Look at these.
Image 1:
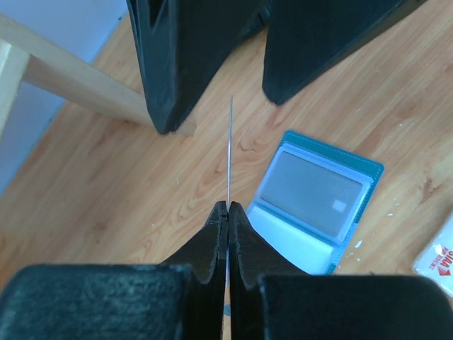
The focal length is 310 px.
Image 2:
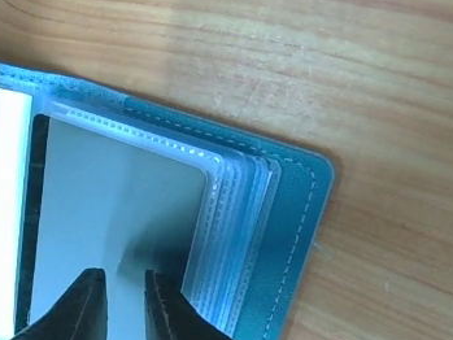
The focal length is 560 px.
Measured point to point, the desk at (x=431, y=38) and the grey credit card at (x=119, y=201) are 82 millimeters apart.
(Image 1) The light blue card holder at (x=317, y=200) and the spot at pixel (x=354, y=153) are 57 millimeters apart.
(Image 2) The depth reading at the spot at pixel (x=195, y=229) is 144 millimeters.
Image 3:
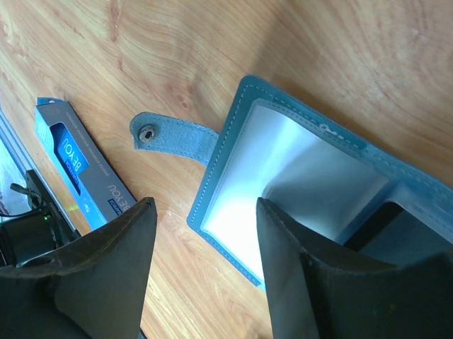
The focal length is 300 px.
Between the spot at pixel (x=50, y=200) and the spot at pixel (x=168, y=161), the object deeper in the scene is the spot at pixel (x=50, y=200).
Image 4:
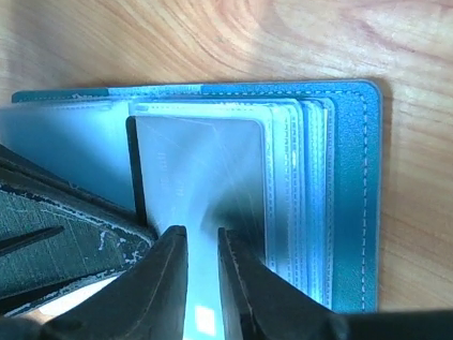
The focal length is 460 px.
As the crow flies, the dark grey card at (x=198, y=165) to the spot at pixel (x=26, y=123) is 89 millimeters.
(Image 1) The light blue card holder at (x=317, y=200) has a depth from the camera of 285 millimeters.
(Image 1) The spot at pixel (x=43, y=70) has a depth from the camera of 247 millimeters.
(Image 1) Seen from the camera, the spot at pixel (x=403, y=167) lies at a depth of 268 millimeters.
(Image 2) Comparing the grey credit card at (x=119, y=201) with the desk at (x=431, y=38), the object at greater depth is the grey credit card.
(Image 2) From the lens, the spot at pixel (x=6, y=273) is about 171 millimeters away.
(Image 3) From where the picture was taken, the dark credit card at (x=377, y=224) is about 116 millimeters away.
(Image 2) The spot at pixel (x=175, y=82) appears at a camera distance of 150 millimeters.
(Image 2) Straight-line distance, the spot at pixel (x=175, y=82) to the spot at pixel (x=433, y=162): 65 millimeters.
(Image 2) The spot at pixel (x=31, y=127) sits 153 millimeters from the camera.
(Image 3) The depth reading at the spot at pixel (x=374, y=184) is 115 millimeters.
